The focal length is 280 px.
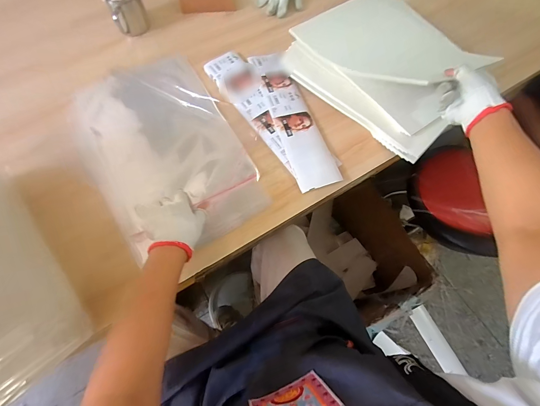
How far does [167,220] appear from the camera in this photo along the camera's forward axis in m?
0.457

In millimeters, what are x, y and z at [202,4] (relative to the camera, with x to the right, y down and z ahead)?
(-186, -542, 769)

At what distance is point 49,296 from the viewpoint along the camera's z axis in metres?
0.399

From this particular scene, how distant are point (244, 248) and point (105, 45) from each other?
65.3 centimetres

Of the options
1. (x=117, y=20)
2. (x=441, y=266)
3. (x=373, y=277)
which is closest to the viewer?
(x=117, y=20)

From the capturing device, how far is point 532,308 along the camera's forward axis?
25.5 centimetres

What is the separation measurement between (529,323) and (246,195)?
0.438 m

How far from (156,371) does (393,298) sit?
746 millimetres

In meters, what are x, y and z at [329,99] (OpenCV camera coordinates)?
(0.131, -0.226, 0.614)

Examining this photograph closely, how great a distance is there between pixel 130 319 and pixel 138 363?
51 millimetres

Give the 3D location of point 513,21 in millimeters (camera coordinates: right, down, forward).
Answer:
(748, -559, 864)

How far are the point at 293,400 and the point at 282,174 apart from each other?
0.403 m

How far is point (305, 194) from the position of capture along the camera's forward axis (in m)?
0.575

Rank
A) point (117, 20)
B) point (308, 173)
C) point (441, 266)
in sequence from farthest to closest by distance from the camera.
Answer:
point (441, 266)
point (117, 20)
point (308, 173)

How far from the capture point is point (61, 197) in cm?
55.6

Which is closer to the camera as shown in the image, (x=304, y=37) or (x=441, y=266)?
(x=304, y=37)

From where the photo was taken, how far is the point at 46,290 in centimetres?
39.6

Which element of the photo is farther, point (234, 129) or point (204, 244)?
point (234, 129)

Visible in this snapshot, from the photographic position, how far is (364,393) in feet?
0.848

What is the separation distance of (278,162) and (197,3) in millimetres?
532

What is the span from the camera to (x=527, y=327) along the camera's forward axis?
0.830 feet

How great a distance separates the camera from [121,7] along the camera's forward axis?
0.678 metres
